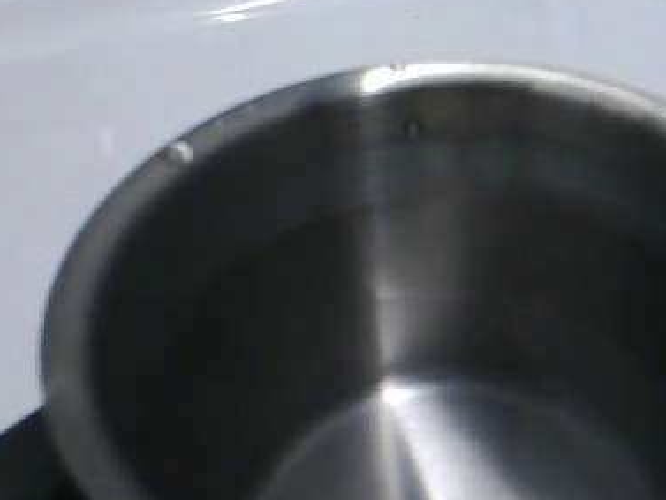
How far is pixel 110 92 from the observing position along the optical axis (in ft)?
0.87

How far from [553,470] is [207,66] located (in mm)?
179

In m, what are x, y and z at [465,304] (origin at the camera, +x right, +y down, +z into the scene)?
(0.021, 0.009, 0.140)

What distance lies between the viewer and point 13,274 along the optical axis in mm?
211

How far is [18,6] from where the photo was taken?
0.29 metres

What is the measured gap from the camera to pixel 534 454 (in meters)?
0.14

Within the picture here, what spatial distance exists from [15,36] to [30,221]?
0.09 meters

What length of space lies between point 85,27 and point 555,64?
0.505ft

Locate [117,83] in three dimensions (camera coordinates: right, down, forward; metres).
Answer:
(-0.065, -0.051, 0.270)

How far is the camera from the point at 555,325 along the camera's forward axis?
0.450 feet

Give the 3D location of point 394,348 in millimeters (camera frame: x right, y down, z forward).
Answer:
(10, 16, 143)

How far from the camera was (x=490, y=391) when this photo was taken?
0.14 m

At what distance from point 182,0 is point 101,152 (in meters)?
0.08

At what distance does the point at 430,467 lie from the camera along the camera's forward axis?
14.0cm

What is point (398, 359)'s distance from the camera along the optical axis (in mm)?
144

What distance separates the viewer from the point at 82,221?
22.2cm
